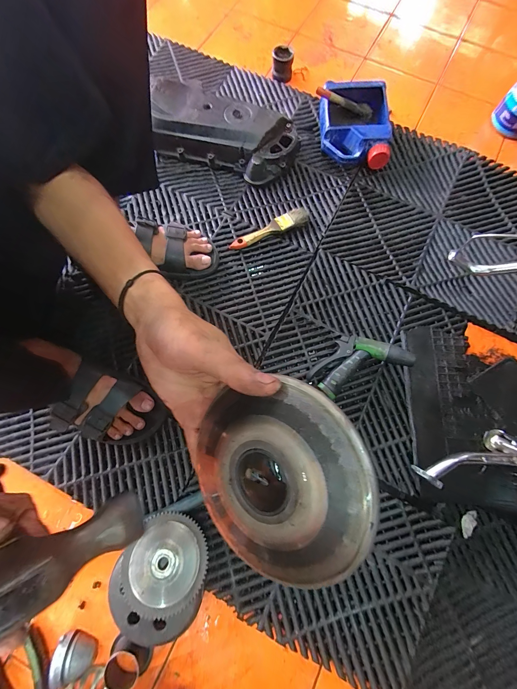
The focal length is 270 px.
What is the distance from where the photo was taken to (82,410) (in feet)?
1.393

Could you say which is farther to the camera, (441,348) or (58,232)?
(441,348)

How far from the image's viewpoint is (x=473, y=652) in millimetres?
390

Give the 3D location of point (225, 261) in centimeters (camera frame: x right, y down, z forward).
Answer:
(-6.7, -17.1, 55.0)

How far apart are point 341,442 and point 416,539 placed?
1.364ft

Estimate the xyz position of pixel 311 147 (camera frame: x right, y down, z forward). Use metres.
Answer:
(0.122, -0.451, 0.614)

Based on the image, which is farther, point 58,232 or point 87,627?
point 87,627

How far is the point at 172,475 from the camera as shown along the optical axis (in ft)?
1.466

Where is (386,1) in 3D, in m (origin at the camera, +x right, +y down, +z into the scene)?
(0.478, -1.280, 1.001)

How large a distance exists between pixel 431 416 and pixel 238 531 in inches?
16.95

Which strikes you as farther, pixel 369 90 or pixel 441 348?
pixel 369 90

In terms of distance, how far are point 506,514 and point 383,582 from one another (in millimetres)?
229

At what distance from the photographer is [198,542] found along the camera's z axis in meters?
0.393

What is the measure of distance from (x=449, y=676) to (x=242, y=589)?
12.20 inches

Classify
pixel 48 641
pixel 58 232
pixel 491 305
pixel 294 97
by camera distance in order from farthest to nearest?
pixel 294 97, pixel 491 305, pixel 48 641, pixel 58 232

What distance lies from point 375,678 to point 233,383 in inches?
20.07

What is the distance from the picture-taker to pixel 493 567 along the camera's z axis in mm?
418

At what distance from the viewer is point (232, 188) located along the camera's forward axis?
602mm

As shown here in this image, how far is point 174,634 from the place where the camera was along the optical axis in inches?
14.05

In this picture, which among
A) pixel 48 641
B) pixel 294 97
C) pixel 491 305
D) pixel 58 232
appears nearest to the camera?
pixel 58 232

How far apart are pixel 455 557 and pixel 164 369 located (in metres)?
0.534

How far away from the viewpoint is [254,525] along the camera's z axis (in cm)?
16.8

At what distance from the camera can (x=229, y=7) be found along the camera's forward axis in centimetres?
75.9
